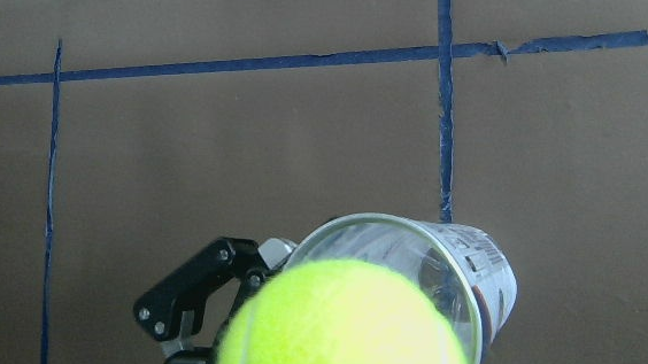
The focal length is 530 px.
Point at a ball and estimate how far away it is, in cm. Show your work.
Pixel: (334, 322)
Endpoints: (230, 322), (447, 322)
Span in the image = 447 - 230 = 217 px
Real span ≈ 6.3 cm
Distance from the camera = focal length · real span / span in the image = 530 · 6.3 / 217 = 15.4 cm
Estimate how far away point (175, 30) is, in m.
0.498
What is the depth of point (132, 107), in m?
0.514
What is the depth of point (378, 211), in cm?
40.8
